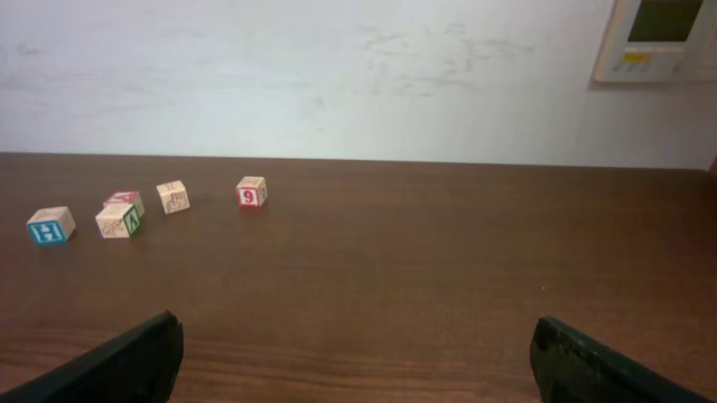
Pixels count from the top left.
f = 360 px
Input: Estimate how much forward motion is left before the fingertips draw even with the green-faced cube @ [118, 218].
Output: 28.9 centimetres.
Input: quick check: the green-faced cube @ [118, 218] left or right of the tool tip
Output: Left.
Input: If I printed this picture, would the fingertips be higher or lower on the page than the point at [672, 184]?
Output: Lower.
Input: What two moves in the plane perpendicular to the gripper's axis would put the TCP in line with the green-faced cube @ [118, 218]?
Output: Left: 27.1 centimetres / down: 11.7 centimetres.
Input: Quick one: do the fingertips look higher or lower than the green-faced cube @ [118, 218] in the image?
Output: Lower.
